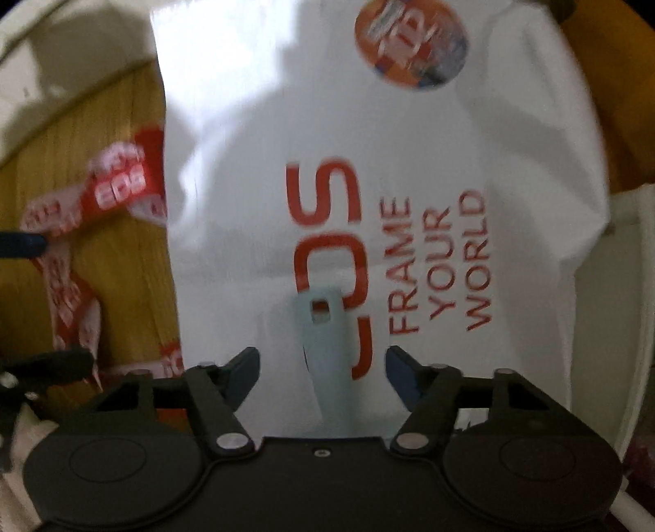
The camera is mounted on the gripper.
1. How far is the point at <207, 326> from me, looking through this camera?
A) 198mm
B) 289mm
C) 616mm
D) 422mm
A
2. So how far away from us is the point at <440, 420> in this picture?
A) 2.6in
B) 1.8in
A
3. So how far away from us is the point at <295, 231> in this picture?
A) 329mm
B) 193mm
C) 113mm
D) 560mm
B
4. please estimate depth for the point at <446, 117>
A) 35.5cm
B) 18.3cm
B
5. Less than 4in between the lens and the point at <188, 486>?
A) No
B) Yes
B
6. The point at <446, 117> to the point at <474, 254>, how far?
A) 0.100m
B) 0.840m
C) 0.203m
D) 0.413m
A
